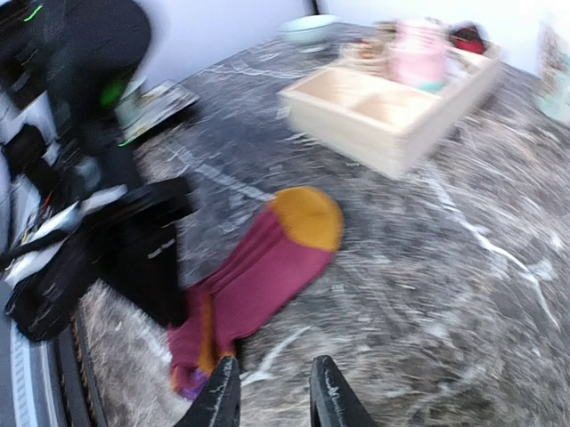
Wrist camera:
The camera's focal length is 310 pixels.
measured fingertip distance to the sock located at [291, 242]	15.2 cm
